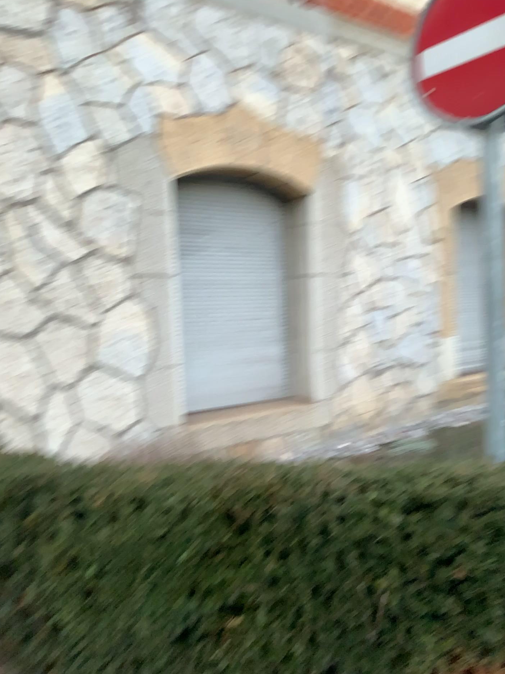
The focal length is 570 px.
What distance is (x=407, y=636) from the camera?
5.50 feet

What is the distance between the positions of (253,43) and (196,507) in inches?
163

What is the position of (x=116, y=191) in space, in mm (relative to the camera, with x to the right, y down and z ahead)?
(-946, -1005, 3928)

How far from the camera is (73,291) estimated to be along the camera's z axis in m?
3.75

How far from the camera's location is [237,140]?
4.56m

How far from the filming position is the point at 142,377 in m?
4.19

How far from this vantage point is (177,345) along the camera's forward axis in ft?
15.3

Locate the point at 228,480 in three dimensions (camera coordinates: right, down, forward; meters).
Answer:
(-0.08, 0.48, 1.91)

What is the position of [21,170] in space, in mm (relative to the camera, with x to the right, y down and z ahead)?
(-1439, -1039, 3531)

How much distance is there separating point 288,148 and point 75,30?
75.5 inches

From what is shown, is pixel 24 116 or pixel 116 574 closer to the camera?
pixel 116 574

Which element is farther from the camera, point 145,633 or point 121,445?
point 121,445

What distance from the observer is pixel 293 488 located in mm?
1818

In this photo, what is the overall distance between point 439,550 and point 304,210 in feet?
12.2

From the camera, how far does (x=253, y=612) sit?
1.59 m

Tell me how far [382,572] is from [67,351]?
105 inches

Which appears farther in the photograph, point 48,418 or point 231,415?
point 231,415

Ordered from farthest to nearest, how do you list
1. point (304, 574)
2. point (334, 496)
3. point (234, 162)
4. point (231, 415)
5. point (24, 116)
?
1. point (231, 415)
2. point (234, 162)
3. point (24, 116)
4. point (334, 496)
5. point (304, 574)

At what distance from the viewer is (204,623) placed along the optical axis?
1.61 m

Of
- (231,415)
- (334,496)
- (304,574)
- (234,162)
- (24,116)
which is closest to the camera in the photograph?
(304,574)

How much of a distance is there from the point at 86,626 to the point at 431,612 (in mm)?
1019

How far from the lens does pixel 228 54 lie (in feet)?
14.7

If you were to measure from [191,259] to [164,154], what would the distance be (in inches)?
35.1
